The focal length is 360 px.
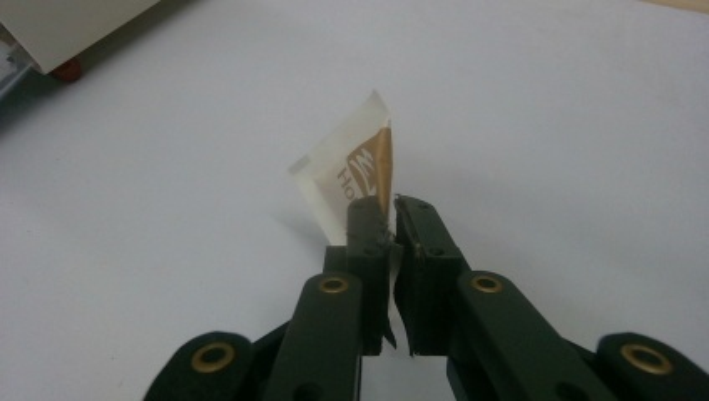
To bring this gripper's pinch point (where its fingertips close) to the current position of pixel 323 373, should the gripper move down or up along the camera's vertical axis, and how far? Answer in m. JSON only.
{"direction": "down", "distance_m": 0.017}

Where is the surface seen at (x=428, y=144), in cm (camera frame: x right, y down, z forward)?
(3.8, -2.8, 18.3)

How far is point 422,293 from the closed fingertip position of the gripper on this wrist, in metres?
0.040

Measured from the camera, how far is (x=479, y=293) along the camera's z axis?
67 millimetres

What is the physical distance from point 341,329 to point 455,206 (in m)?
0.117

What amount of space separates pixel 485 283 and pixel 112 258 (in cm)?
15.5

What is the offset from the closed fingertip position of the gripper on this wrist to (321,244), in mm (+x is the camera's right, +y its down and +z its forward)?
(-22, 12, 42)

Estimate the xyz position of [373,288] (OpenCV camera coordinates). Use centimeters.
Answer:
(0.4, 1.9, 7.7)

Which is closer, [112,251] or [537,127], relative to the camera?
[112,251]

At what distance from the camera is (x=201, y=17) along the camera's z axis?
0.846 feet

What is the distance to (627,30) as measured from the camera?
0.229m

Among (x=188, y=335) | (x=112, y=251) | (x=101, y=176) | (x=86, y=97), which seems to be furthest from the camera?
(x=86, y=97)

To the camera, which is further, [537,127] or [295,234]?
[537,127]

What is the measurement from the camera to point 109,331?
138 mm

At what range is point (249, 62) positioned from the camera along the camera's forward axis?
0.743 ft

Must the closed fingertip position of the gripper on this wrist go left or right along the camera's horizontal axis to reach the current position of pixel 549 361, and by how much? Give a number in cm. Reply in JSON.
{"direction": "right", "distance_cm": 1.8}

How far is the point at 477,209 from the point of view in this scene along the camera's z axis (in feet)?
0.530

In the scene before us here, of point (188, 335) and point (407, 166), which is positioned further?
point (407, 166)

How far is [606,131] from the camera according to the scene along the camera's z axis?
0.184m

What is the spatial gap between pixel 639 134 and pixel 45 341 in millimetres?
279

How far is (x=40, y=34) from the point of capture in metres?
0.193

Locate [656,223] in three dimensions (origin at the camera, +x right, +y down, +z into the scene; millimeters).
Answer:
(129, 10, 154)

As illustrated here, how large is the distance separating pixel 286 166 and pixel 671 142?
190 millimetres

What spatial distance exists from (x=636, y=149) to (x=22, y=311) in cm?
28.1

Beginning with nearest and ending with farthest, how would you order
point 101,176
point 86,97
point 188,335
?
point 188,335 → point 101,176 → point 86,97

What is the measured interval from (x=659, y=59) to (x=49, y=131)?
1.155 feet

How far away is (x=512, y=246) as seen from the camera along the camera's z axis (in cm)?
15.1
